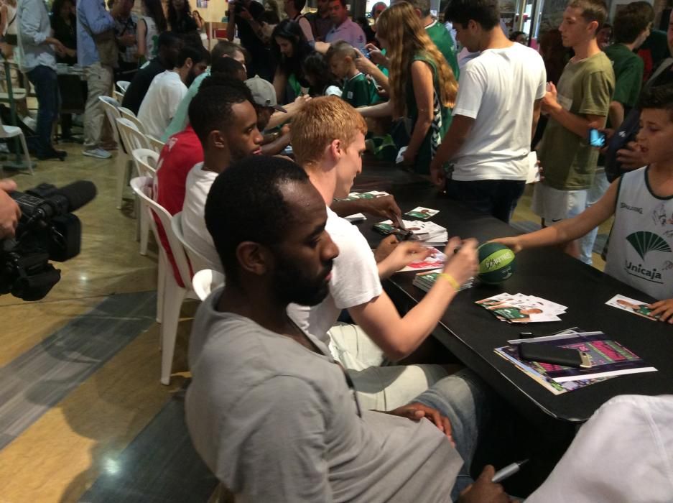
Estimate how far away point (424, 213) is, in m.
2.508
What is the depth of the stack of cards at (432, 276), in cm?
183.7
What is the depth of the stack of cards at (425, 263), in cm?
202.2
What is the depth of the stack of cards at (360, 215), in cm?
272.9
